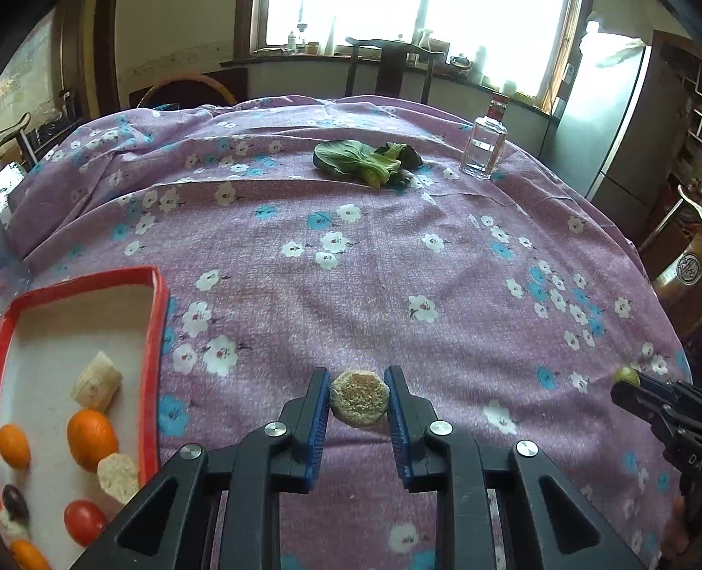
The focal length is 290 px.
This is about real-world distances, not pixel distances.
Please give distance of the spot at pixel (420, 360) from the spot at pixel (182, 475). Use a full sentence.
The direct distance between the spot at pixel (420, 360) and the spot at pixel (182, 475) works out to 15.2cm.

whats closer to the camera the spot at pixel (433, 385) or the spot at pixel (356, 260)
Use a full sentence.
Between the spot at pixel (433, 385) and the spot at pixel (356, 260), the one more in the foreground is the spot at pixel (433, 385).

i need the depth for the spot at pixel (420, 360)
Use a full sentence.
The picture puts the spot at pixel (420, 360) at a depth of 17.3cm.

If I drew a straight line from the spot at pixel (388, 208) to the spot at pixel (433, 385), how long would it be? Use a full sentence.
Measured point to point, the spot at pixel (388, 208) and the spot at pixel (433, 385) are 17.8cm apart.

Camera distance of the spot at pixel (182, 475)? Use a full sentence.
Judging by eye, the spot at pixel (182, 475) is 4.7cm from the camera.

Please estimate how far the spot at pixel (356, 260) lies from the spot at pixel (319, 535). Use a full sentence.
The distance of the spot at pixel (356, 260) from the spot at pixel (319, 535) is about 19.1cm.

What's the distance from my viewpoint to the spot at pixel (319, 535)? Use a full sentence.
Relative to the camera, the spot at pixel (319, 535) sits at a depth of 9.8cm.

